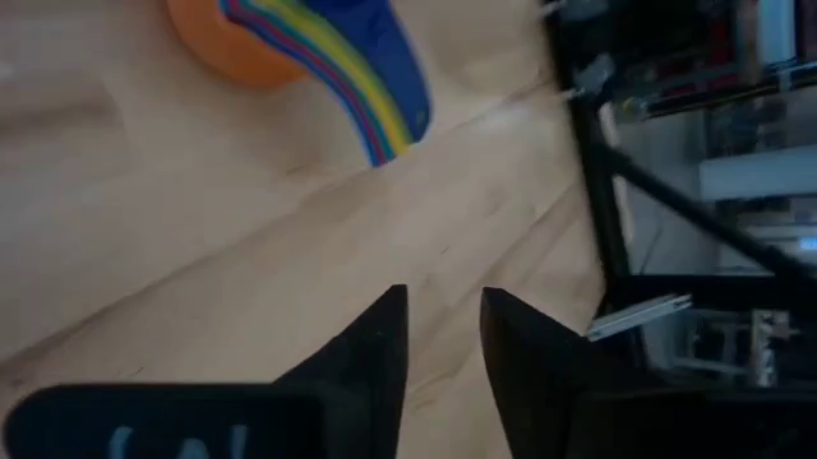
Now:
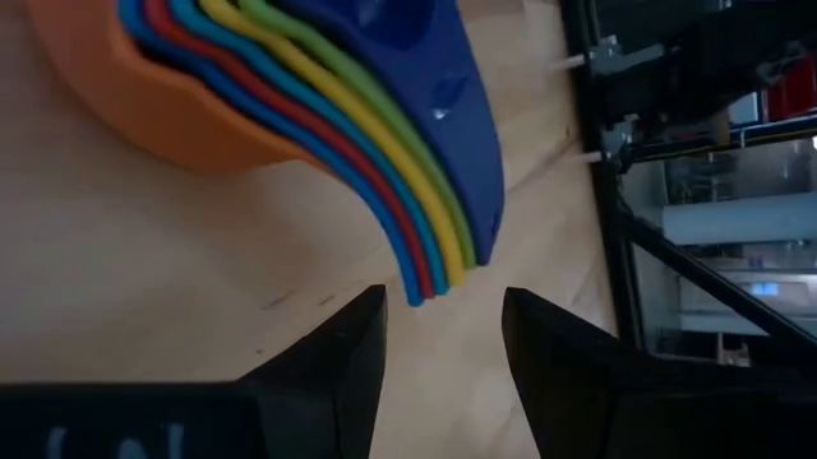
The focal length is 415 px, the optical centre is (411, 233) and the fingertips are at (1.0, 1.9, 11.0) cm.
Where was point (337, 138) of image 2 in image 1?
[320, 61]
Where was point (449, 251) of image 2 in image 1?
[390, 132]
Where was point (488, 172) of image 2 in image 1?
[409, 79]
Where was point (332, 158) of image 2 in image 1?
[319, 73]
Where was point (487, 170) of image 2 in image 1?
[408, 77]
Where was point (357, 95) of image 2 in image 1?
[325, 36]
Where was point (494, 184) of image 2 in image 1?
[415, 87]
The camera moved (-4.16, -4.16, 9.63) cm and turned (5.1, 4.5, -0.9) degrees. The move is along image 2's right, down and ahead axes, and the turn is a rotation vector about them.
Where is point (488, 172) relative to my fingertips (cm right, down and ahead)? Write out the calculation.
Same point in image 1: (409, 79)
Lens distortion: small
With the camera's turn undone = (409, 79) rotated by (-5.1, -4.5, 0.9) degrees = (379, 119)
Disparity in x = 379 - 488 = -109 px
Pixels from centre = 379 - 411 = -32 px
Depth = (focal length · move right - pixels from centre · move ahead) / disparity = (415 · (-4.16) - (-32) · 9.63) / (-109) = (-1726.4 - (-308.16)) / (-109) = -1418.24 / (-109) = 13.0 cm
Right of the camera = (x - centre x) · depth / focal length = (488 - 411) · 13.0 / 415 = 2.4 cm
Down from the camera = (y - centre y) · depth / focal length = (172 - 233) · 13.0 / 415 = -1.9 cm
Offset = (right, down, depth) - fingertips = (2.4, -1.9, 13.0) - (1.0, 1.9, 11.0) = (1.4, -3.8, 2.0) cm
If I closed now, would that point be between the fingertips? no
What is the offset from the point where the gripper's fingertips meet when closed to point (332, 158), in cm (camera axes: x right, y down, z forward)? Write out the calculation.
Same point in image 1: (319, 73)
Lens distortion: too large to triangulate
Depth ≈ 9.3 cm
Right of the camera = (x - centre x) · depth / focal length = (332 - 411) · 9.3 / 415 = -1.8 cm
Down from the camera = (y - centre y) · depth / focal length = (158 - 233) · 9.3 / 415 = -1.7 cm
Offset = (right, down, depth) - fingertips = (-1.8, -1.7, 9.3) - (1.0, 1.9, 11.0) = (-2.8, -3.6, -1.7) cm
If I closed now, would that point be between the fingertips? no
